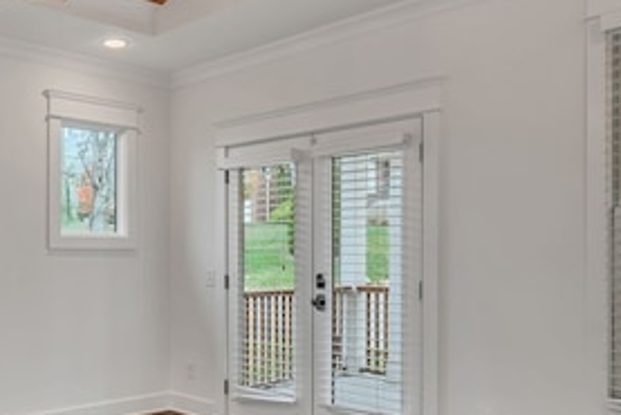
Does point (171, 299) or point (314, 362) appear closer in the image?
point (314, 362)

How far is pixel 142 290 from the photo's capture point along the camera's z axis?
5.37 metres

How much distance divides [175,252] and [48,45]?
187 cm

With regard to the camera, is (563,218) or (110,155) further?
(110,155)

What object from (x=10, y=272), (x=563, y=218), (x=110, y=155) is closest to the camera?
(x=563, y=218)

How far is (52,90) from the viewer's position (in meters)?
4.81

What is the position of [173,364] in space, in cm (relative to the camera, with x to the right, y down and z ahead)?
(-111, 128, 554)

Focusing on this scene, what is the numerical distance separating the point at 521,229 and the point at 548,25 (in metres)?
1.02

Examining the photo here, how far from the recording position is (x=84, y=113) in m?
5.01

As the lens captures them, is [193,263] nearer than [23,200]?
No

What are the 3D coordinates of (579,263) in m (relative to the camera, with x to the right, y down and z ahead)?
(1.24, 0.28, 3.74)

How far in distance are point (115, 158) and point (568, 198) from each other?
125 inches

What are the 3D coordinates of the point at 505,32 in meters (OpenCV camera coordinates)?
(0.96, -0.90, 4.06)

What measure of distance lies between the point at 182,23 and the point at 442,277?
2.24 m

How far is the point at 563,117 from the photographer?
3835mm

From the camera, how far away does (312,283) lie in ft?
15.3

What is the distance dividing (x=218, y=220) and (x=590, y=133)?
2541mm

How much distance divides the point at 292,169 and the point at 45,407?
2.40 metres

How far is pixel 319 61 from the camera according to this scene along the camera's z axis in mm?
4787

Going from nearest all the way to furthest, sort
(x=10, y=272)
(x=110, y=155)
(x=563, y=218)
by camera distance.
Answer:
(x=563, y=218) → (x=10, y=272) → (x=110, y=155)

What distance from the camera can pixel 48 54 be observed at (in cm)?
479

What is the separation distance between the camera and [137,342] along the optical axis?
5306mm

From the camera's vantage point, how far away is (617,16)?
12.1ft
